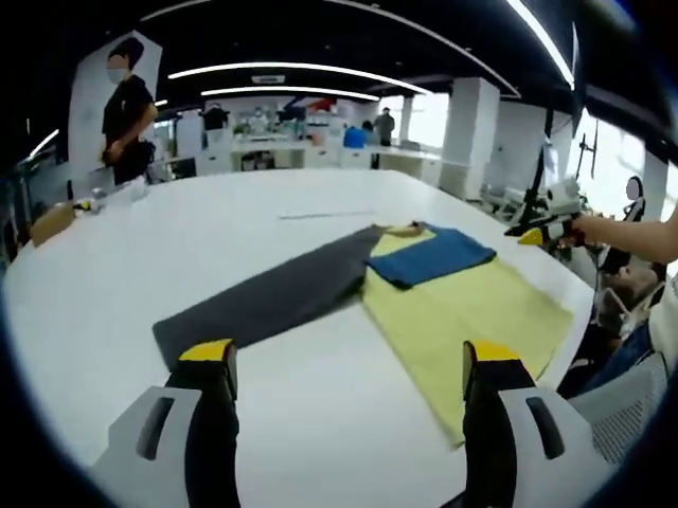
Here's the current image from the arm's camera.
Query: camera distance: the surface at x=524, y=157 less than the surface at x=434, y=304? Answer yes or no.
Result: No.
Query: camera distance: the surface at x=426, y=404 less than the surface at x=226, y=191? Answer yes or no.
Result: Yes.
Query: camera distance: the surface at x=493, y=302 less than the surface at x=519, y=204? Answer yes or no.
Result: Yes.
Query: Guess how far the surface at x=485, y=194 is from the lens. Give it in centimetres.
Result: 288.9 cm.
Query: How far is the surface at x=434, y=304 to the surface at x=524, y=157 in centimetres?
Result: 460.6 cm.
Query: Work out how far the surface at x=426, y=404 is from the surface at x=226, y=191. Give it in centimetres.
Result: 83.3 cm.
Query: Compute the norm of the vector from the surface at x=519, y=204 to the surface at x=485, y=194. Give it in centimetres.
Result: 112.6 cm.
